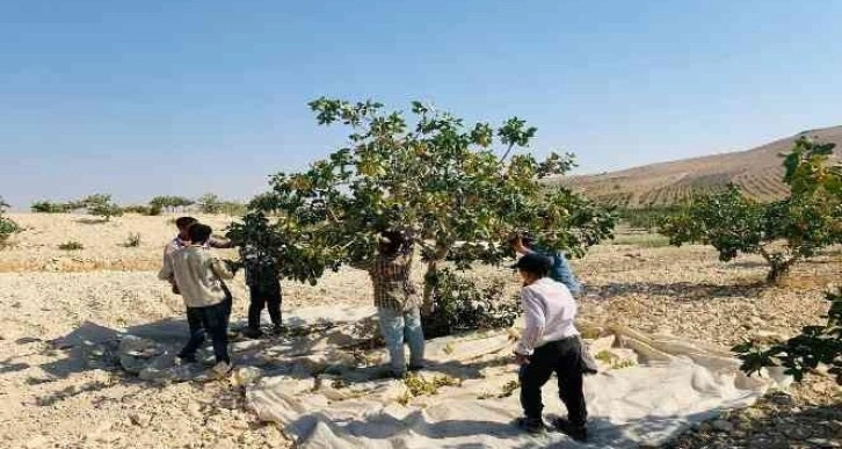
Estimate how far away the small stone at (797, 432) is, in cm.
527.3
